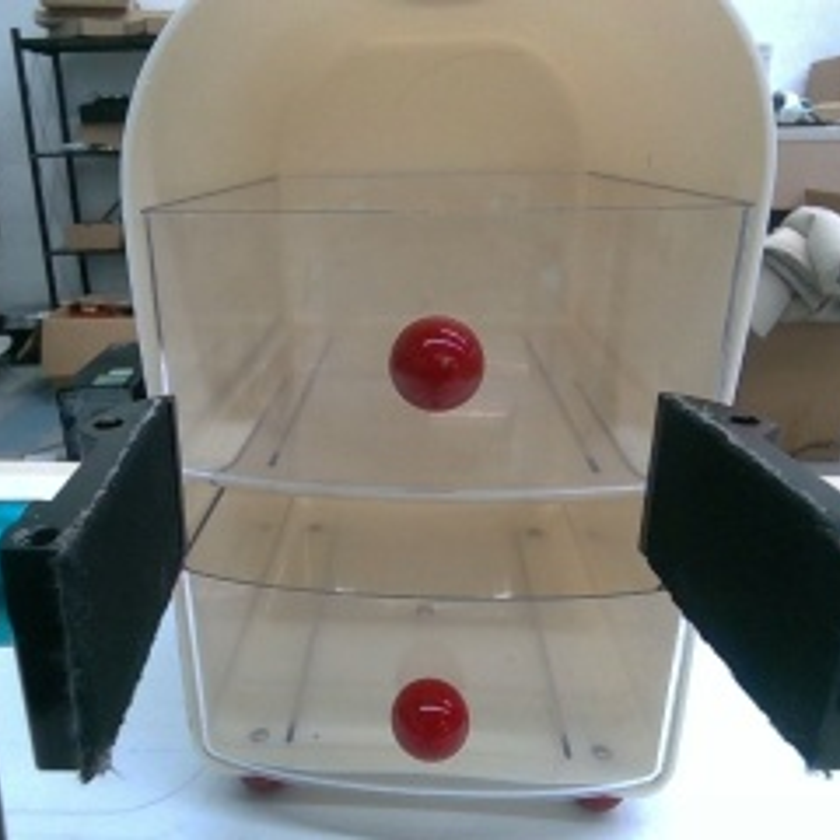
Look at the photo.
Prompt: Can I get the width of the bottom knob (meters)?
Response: About 0.016 metres.

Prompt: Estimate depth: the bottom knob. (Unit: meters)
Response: About 0.162 metres.

